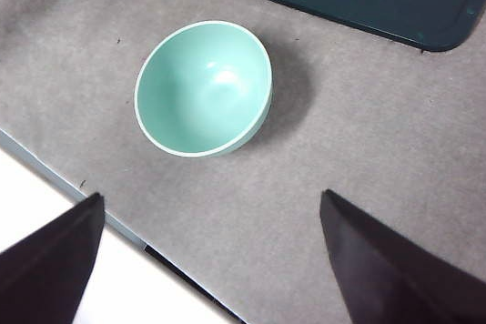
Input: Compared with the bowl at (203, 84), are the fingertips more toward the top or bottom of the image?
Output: bottom
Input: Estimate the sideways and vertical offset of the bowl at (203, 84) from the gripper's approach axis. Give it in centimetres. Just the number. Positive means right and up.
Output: (-0.9, -5.0)
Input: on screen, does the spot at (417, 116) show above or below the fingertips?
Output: above
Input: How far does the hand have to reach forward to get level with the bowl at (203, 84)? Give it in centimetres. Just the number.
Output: 27.0
